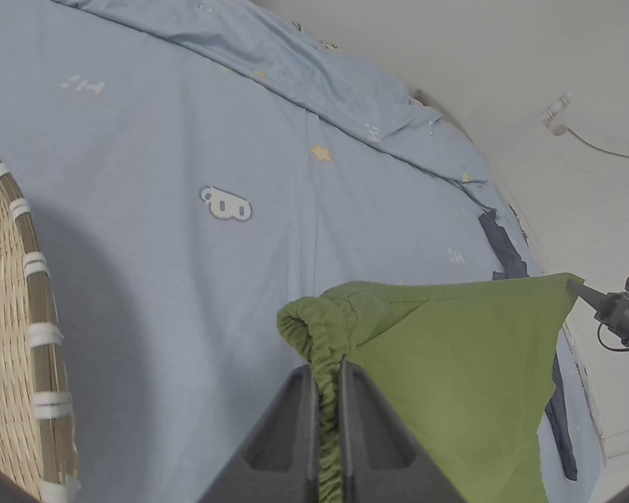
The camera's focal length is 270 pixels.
- The point at <484, 99> is how far from the camera, in m? Return JSON.
- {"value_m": 1.393}
- Work out how far the point at <149, 155> is from the camera's viewpoint. [m] Return JSON.
- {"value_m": 0.221}
- Give me the depth of the point at <373, 163>. [m] Return JSON.
- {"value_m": 0.458}
- The point at <214, 389> closer than the point at <515, 68>? Return JSON.
- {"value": true}
